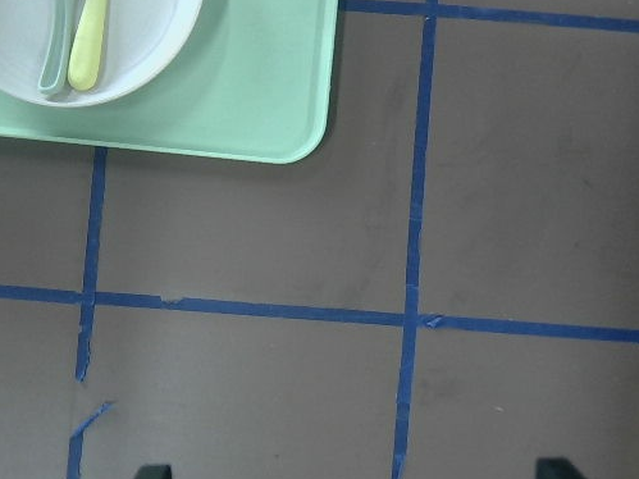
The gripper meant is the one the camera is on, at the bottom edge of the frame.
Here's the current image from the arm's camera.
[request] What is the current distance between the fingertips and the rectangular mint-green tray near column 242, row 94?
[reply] ~350 mm
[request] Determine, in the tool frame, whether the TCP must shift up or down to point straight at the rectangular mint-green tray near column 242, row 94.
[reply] up
